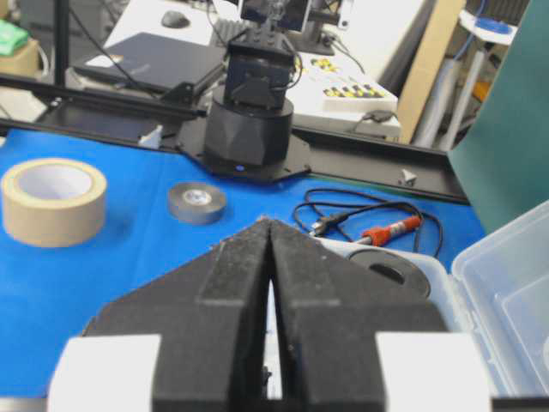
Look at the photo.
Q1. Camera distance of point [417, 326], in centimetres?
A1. 8.8

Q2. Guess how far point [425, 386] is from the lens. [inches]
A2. 3.1

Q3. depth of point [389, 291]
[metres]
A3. 0.104

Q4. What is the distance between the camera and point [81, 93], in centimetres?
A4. 90.9

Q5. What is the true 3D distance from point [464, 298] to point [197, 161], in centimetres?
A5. 40.7

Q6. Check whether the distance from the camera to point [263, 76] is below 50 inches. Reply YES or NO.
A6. YES

